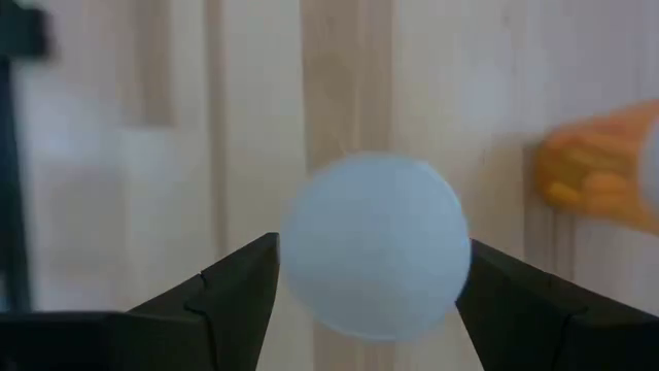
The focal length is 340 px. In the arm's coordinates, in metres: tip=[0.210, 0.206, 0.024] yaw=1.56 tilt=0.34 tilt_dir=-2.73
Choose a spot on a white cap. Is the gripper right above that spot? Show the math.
White cap: at (376, 245)
Spot straight below the gripper: (362, 244)
Error right in the image: about 0.005 m
Error up in the image: about 0.005 m
Image right, in the arm's axes = (cos(yaw), sin(yaw)) = (cos(1.56), sin(1.56)) = (0.011, 1.000)
Image up, in the arm's axes = (-sin(yaw), cos(yaw)) = (-1.000, 0.011)
Move = error right * image right + error up * image up = 0.005 * (0.011, 1.000) + 0.005 * (-1.000, 0.011) = (-0.005, 0.005) m
Goal = tip + move = (0.210, 0.206) + (-0.005, 0.005) = (0.205, 0.211) m
Length of the move = sqrt((-0.005)^2 + 0.005^2) = 0.007 m
Lined up (within 0.02 m)? 0.007 < 0.02, so yes
